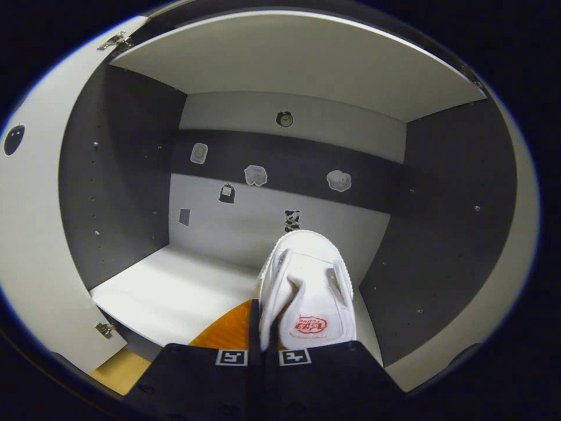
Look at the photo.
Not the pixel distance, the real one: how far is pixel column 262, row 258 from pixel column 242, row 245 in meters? 0.06
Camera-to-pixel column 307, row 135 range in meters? 0.33
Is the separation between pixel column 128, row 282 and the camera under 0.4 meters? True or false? true
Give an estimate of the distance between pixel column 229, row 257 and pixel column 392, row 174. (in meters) 0.41
